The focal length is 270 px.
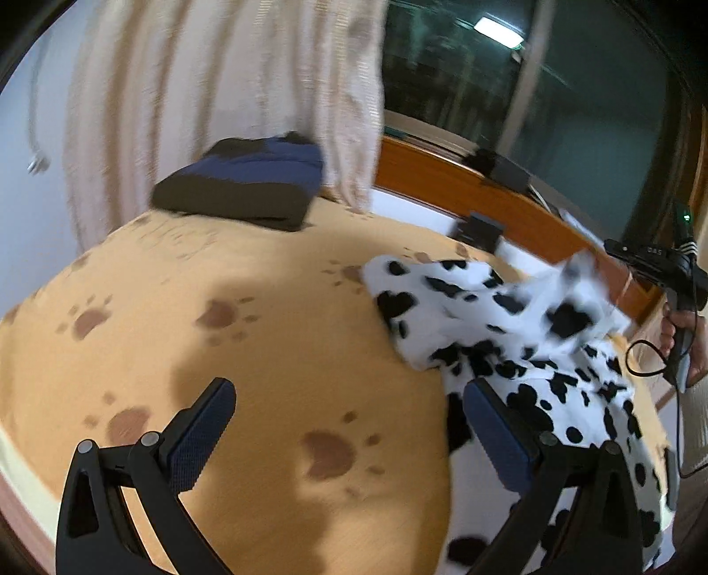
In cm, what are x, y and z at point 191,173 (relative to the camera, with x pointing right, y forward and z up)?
(-25.0, 34.9, 20.0)

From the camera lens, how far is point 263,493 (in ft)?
0.435

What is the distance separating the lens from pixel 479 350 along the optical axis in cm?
24.4

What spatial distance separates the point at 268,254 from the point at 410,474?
287 millimetres

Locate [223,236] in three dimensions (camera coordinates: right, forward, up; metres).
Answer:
(-0.168, 0.332, 0.084)

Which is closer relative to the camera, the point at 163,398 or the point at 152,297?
the point at 163,398

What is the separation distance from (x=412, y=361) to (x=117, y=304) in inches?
11.54

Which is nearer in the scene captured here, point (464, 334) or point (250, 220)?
point (464, 334)

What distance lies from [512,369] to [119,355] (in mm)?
377

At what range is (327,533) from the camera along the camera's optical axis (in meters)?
0.122

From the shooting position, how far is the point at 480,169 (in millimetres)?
465

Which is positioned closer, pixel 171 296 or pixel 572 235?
pixel 171 296

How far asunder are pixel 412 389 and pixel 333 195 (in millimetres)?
407

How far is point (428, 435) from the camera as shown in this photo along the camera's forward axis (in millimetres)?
197

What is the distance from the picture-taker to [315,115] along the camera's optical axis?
392 mm

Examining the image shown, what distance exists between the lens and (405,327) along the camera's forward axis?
253 millimetres

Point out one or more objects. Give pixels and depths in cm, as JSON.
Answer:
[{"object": "cow-print fleece garment", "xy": [543, 367], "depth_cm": 26.1}, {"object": "tan paw-print bedspread", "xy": [248, 335], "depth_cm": 22.7}, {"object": "hanging beige curtain", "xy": [213, 88], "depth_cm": 39.9}]

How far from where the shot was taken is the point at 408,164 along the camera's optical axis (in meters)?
0.489
